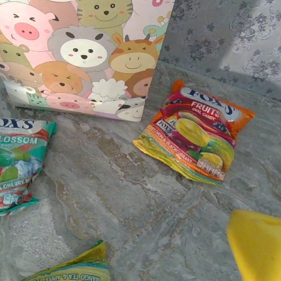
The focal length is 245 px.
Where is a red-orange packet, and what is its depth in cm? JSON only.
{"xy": [195, 131], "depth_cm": 34.7}
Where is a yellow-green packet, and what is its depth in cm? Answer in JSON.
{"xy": [73, 269], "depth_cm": 25.0}
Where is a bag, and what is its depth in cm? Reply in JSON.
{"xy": [73, 44], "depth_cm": 26.0}
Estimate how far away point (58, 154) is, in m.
0.355
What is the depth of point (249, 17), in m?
0.370
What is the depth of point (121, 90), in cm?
32.2
